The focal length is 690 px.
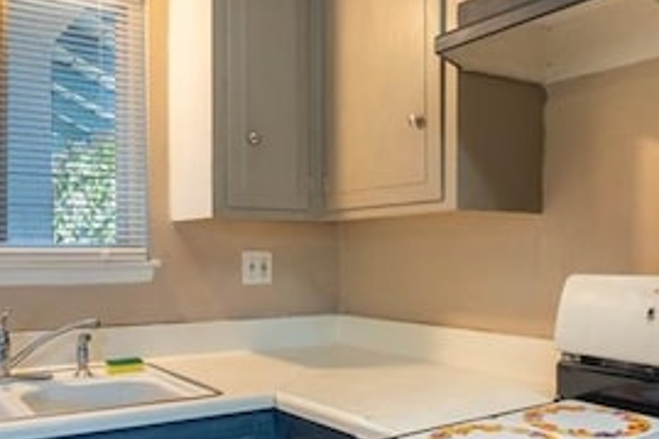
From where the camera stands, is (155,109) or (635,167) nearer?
(635,167)

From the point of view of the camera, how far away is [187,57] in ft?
6.68

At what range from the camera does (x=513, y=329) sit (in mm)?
1792

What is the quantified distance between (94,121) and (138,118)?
13 cm

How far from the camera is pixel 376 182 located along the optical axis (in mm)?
1840

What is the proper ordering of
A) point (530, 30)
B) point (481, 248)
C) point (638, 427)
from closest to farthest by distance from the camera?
point (638, 427), point (530, 30), point (481, 248)

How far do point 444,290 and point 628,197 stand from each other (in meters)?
0.62

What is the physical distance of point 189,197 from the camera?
2001 mm

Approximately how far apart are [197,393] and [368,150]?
772mm

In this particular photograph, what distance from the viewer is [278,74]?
2.01m

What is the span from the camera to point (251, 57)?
1.97 meters

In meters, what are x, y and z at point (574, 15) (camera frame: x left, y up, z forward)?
(-0.52, 0.42, 1.49)

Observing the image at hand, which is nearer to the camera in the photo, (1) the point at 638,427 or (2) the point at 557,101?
(1) the point at 638,427

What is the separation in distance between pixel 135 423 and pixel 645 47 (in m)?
1.32

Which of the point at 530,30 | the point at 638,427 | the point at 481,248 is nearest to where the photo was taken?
the point at 638,427

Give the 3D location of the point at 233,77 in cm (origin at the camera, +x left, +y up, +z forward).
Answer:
(26, 39, 194)

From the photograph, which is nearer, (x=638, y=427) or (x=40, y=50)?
(x=638, y=427)

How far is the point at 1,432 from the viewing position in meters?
1.24

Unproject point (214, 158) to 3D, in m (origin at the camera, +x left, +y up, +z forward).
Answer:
(0.31, 0.16, 1.90)

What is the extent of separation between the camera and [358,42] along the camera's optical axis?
191cm

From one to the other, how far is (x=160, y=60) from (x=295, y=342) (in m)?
0.99

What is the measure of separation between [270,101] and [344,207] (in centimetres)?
37

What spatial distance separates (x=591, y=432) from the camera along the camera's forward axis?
114 cm
